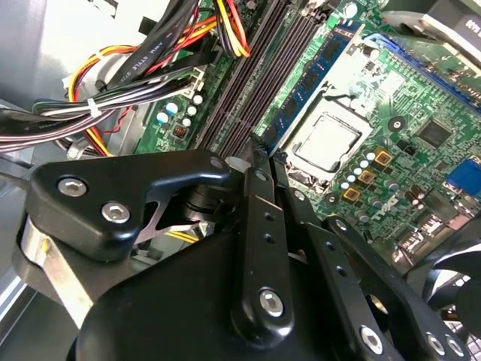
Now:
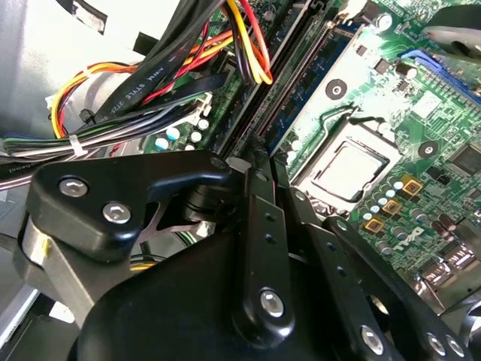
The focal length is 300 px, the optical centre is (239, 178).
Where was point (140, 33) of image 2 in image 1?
[144, 17]
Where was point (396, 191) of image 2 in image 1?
[370, 162]
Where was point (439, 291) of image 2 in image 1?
[413, 257]
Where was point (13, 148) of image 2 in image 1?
[42, 109]
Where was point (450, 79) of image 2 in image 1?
[409, 59]
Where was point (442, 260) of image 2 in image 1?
[416, 229]
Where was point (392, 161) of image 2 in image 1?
[364, 134]
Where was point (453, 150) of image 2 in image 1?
[419, 124]
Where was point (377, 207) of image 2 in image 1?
[353, 177]
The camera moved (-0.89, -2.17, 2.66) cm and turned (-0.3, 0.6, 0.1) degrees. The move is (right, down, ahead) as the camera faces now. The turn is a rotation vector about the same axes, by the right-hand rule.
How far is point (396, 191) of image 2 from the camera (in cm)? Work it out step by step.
Match in image 1: (370, 162)
Lens distortion: small
With the camera's turn undone = (370, 162) rotated by (0.3, -0.6, -0.1) degrees = (366, 160)
Parallax in y = 160 - 191 = -31 px
Pixels from centre = 160 - 178 = -18 px
Depth = (focal length * move down - pixels from centre * move ahead) / parallax = (300 * (-2.17) - (-18) * 2.66) / (-31) = (-651 - (-47.88)) / (-31) = -603.12 / (-31) = 19.5 cm
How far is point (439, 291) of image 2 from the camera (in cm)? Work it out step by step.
Match in image 1: (413, 257)
Lens distortion: small
With the camera's turn undone = (413, 257) rotated by (0.3, -0.6, -0.1) degrees = (409, 255)
Parallax in y = 255 - 291 = -36 px
Pixels from centre = 255 - 178 = 77 px
Depth = (focal length * move down - pixels from centre * move ahead) / parallax = (300 * (-2.17) - 77 * 2.66) / (-36) = (-651 - 204.82) / (-36) = -855.82 / (-36) = 23.8 cm
